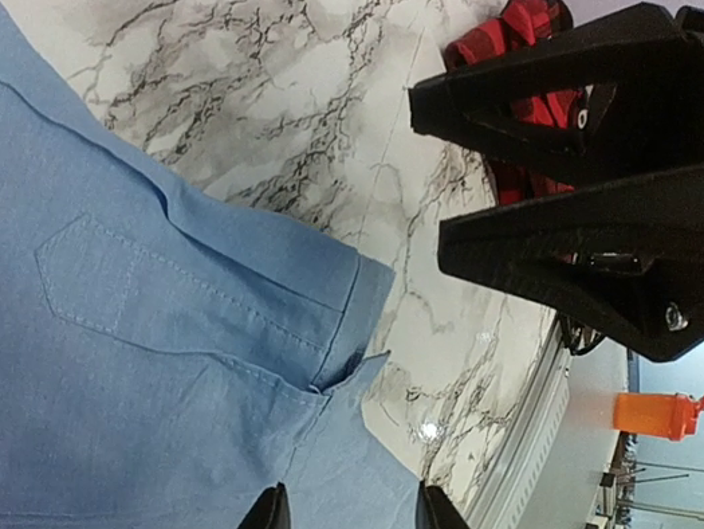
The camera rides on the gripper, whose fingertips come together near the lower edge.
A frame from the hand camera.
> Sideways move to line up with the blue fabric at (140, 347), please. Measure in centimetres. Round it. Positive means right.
-7
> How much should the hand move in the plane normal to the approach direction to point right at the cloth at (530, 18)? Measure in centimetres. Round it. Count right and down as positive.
[14, -14]
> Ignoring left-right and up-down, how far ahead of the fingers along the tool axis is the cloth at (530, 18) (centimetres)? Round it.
29
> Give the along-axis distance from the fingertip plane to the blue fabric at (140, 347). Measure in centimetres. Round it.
5
